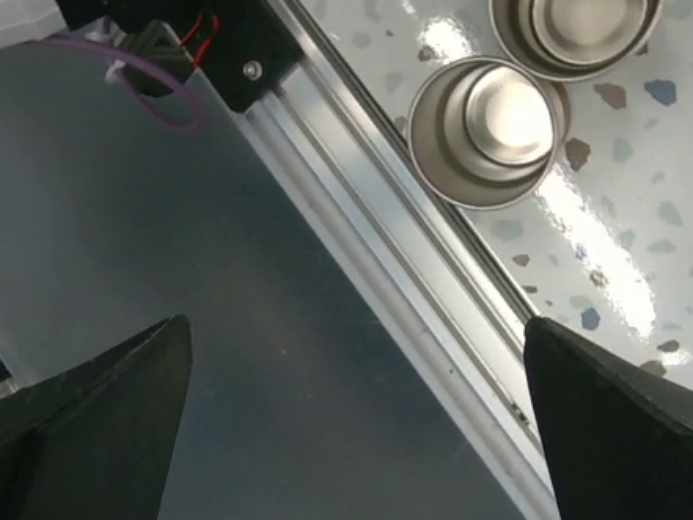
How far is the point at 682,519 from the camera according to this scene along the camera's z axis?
0.07 meters

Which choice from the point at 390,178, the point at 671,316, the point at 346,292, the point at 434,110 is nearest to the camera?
the point at 434,110

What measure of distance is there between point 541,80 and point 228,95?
241mm

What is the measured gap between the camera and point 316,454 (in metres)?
0.52

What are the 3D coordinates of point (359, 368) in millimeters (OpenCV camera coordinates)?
(10, 83, 477)

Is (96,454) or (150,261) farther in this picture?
(150,261)

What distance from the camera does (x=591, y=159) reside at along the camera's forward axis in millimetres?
367

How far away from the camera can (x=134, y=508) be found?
0.11 metres

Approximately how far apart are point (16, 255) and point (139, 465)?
0.58 meters

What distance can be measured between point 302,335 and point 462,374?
0.13m

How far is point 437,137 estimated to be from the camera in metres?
0.35

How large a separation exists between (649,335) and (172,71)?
0.38 m

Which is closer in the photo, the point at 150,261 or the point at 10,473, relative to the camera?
the point at 10,473

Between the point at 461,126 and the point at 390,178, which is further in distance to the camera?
the point at 390,178

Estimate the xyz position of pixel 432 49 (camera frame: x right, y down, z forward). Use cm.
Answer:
(5.5, -13.4, 38.9)

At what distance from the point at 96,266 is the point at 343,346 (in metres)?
0.25

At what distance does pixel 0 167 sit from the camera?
58.9cm

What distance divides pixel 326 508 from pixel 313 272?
0.695 feet

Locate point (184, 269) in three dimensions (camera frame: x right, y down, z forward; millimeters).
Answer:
(-136, 8, 525)

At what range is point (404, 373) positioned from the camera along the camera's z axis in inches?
18.16

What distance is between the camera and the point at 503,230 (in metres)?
0.40

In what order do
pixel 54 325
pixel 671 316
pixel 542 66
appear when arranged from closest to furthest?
pixel 542 66
pixel 671 316
pixel 54 325

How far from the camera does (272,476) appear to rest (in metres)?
0.55
